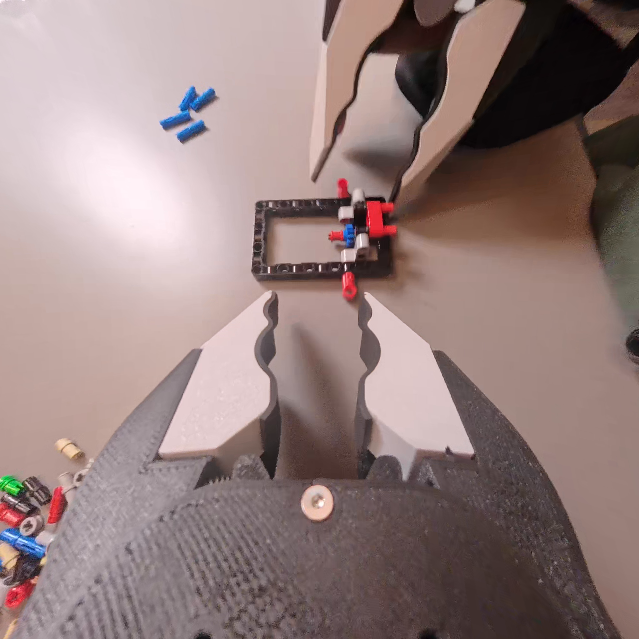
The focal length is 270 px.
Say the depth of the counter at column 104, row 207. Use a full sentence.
Seen from the camera, the counter at column 104, row 207 lies at a depth of 7.4 inches.
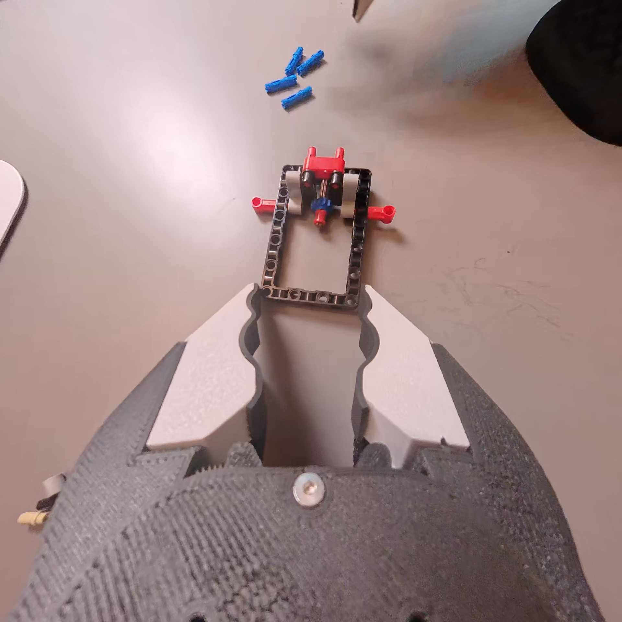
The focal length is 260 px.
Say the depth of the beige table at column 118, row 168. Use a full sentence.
Seen from the camera, the beige table at column 118, row 168 lies at a depth of 7.0 inches.
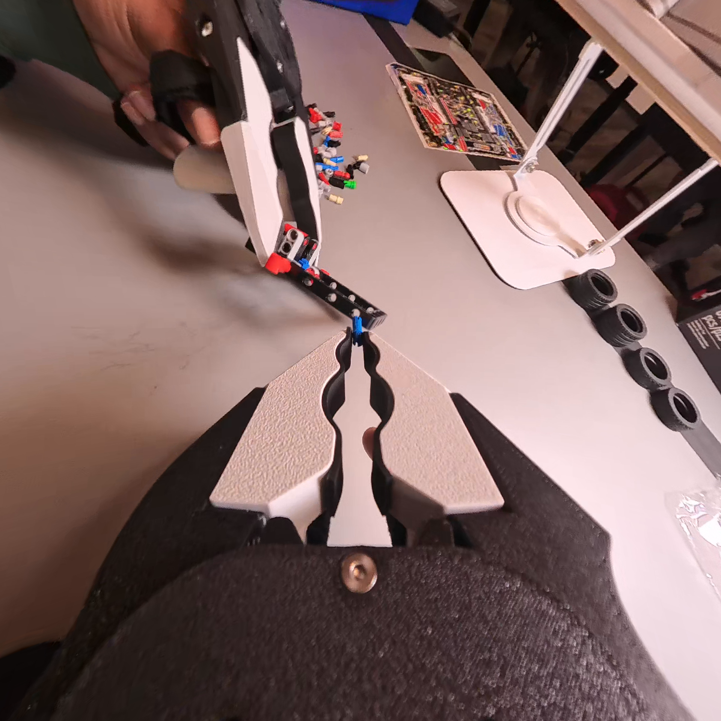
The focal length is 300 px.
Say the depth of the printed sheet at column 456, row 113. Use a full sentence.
Seen from the camera, the printed sheet at column 456, row 113 lies at a depth of 16.8 inches.
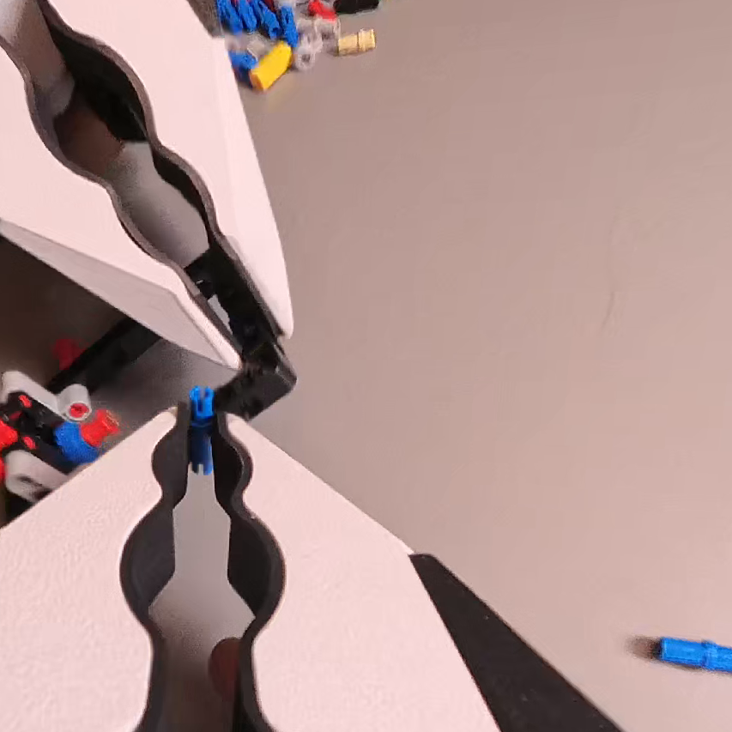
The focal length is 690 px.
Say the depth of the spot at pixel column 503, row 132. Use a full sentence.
Seen from the camera, the spot at pixel column 503, row 132 lies at a depth of 9.3 inches.
